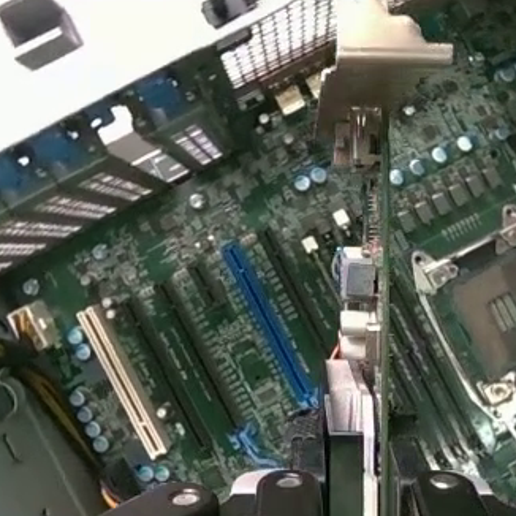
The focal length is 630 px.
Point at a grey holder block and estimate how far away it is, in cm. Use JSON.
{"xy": [38, 24], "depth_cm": 33.0}
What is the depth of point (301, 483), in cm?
10.6
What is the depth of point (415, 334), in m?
0.335
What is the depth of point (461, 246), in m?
0.336
